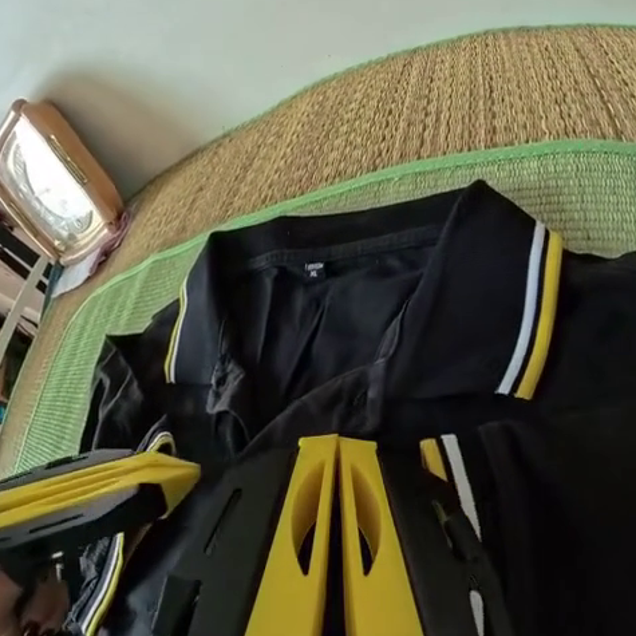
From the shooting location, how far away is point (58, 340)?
759mm

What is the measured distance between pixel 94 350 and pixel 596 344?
669 millimetres

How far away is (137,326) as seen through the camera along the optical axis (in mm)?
496

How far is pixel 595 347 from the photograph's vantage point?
17.1 cm

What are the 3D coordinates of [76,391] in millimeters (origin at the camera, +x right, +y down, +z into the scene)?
(-402, 94, 547)

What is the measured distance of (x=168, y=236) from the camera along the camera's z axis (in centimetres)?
59.8

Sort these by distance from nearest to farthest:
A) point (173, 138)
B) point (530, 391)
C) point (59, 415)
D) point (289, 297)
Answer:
point (530, 391) < point (289, 297) < point (59, 415) < point (173, 138)

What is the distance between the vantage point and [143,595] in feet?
0.68

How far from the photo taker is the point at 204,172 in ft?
2.18

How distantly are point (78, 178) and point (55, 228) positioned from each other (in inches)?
12.40

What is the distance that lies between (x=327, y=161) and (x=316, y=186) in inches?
1.76

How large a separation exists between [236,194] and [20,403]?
0.78 meters

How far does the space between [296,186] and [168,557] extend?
15.38 inches

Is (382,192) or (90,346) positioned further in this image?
(90,346)

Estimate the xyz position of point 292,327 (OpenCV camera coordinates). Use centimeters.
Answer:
(-1.8, 0.6, 27.0)

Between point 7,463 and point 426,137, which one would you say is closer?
point 426,137

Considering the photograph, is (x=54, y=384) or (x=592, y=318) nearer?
(x=592, y=318)

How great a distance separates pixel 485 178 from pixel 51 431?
713mm

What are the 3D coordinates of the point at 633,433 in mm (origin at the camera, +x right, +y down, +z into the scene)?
(149, 40, 134)

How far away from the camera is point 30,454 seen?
579mm

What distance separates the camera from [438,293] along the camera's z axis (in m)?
0.20

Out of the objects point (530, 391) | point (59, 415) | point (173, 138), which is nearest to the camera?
point (530, 391)

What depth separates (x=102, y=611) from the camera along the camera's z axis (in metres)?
0.21
